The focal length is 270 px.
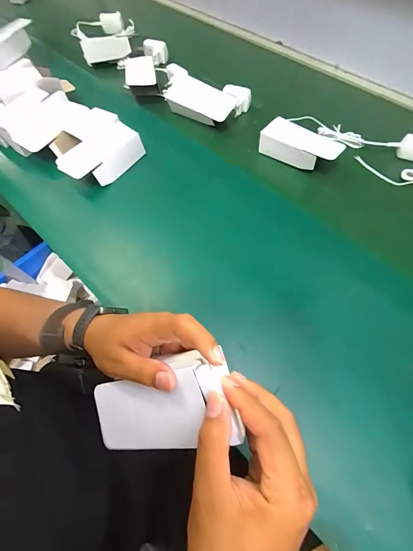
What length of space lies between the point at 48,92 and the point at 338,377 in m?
0.748

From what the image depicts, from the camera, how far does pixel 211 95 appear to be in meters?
0.577

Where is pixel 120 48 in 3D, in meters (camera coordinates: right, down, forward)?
(-0.210, -0.561, 0.669)

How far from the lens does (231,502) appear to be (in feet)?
0.537

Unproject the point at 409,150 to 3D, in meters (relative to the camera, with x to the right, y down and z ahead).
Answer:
(0.391, -0.240, 0.506)

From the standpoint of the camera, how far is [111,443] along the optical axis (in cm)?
26.7

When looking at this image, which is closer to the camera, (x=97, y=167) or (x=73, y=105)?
(x=97, y=167)

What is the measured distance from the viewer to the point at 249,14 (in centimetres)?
114.1

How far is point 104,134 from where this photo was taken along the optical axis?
51.8cm

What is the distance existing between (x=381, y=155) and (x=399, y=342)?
0.379 m

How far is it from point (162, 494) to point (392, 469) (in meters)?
0.277

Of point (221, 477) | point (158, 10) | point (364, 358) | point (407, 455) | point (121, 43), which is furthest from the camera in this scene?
point (158, 10)

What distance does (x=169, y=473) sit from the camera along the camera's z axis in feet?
1.151

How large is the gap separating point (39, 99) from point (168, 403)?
626 mm

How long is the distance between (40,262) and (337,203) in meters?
0.933

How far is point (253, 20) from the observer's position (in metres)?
1.152

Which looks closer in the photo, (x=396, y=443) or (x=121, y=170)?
(x=396, y=443)

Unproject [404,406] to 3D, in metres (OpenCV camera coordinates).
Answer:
(0.262, 0.172, 0.348)

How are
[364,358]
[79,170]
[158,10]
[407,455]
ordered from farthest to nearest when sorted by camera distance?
[158,10], [79,170], [364,358], [407,455]

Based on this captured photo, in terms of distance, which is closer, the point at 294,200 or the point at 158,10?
the point at 294,200

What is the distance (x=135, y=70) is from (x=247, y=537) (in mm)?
888

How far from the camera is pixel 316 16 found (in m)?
1.148

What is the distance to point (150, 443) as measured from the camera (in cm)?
24.2
